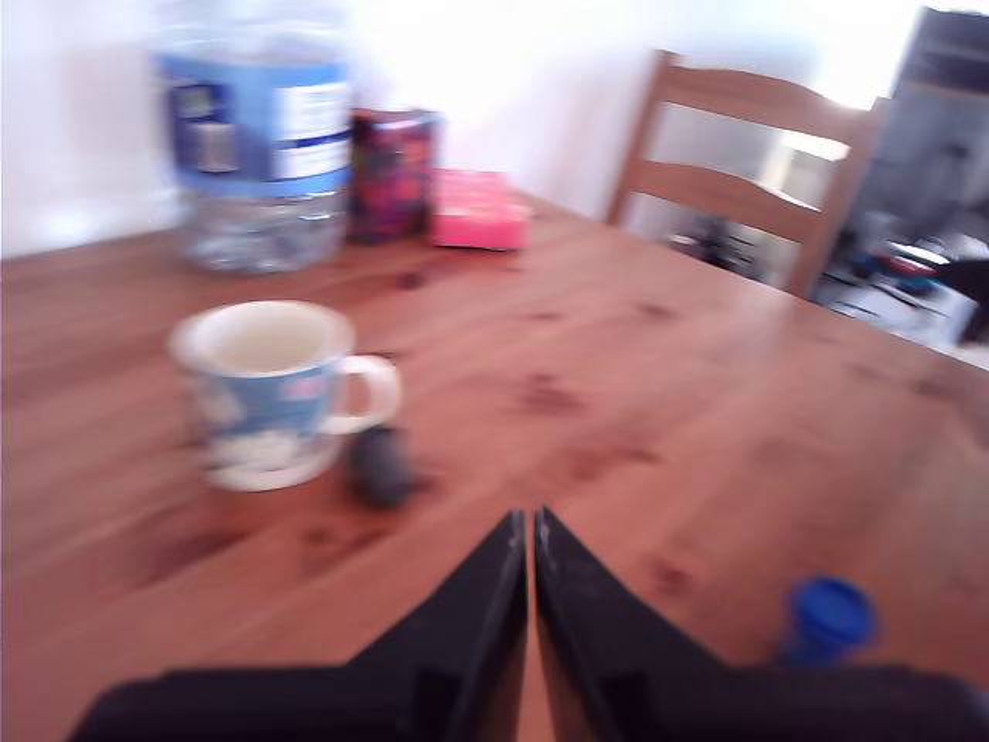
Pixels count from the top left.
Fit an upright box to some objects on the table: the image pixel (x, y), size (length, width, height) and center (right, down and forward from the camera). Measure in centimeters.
- small black object: [380, 472], [4.0, 3.0, 2.7], [-6.4, 5.4, 38.9] cm

